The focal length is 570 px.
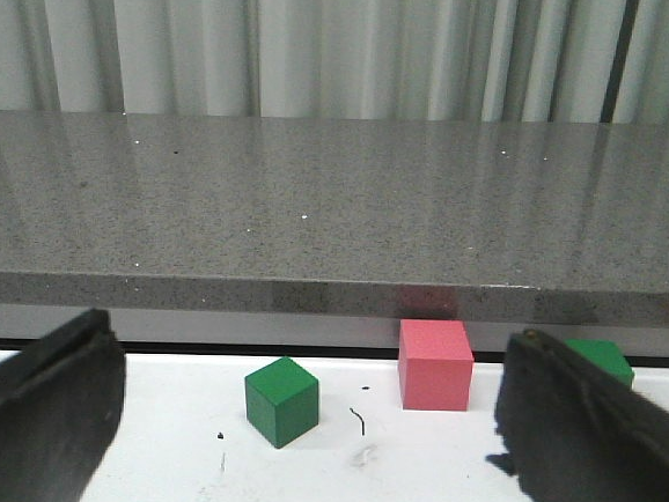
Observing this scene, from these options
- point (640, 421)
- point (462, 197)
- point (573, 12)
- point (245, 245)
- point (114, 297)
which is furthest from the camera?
point (573, 12)

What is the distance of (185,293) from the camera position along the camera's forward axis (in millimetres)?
574

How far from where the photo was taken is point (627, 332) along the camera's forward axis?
0.582 meters

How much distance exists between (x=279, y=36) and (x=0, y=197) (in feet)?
1.872

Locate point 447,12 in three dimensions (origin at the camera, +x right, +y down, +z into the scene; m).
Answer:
(0.206, -0.438, 1.034)

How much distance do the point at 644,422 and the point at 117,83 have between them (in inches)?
48.28

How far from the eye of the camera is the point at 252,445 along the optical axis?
0.499 metres

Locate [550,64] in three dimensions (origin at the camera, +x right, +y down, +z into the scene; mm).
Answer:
(412, -358, 1089)

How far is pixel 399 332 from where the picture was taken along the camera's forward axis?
59.3 centimetres

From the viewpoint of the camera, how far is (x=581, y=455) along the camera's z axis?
83 mm

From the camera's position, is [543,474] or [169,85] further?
[169,85]

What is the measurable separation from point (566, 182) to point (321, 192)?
13.98 inches

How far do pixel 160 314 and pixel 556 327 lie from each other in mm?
403

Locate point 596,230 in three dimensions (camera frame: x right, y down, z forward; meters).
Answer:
(0.307, -0.024, 0.677)

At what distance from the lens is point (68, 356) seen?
82mm

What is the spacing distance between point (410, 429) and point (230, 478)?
0.162 m

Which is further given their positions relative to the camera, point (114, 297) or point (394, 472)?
point (114, 297)

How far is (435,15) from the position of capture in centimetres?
105.2

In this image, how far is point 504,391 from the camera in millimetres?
103

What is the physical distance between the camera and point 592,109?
1.122 m

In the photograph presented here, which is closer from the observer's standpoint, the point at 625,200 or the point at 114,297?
the point at 114,297

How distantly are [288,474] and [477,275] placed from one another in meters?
0.262

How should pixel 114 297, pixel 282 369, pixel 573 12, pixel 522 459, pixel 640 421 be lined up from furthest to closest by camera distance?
pixel 573 12 > pixel 114 297 > pixel 282 369 > pixel 522 459 > pixel 640 421
